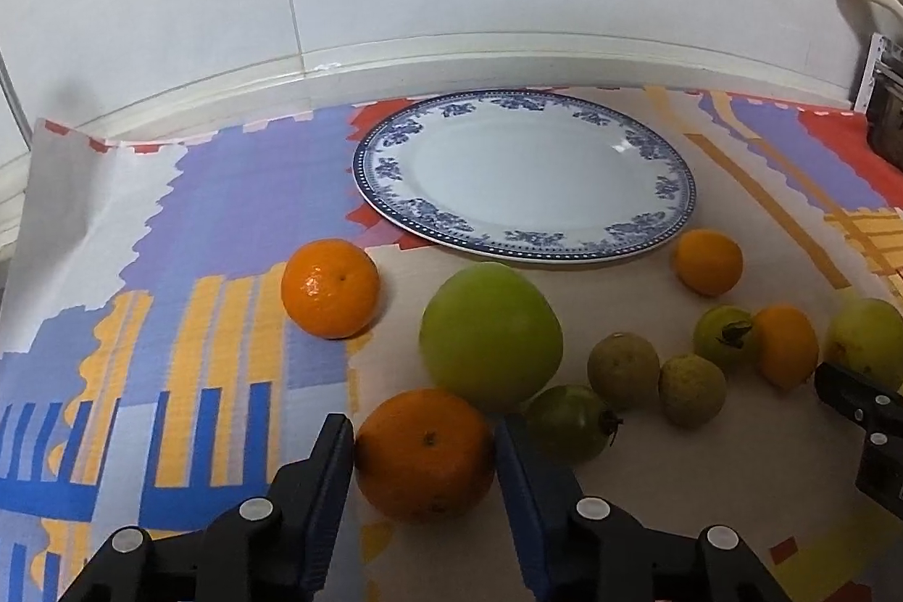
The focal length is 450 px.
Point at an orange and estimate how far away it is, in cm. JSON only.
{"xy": [330, 290], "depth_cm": 16.2}
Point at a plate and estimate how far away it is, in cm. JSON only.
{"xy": [522, 176], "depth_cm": 25.6}
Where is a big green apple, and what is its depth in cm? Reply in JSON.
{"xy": [490, 335], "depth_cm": 12.6}
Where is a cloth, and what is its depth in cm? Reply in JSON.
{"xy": [196, 343], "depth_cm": 18.7}
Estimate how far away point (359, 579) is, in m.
0.117
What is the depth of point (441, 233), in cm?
20.6
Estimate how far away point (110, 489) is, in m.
0.136
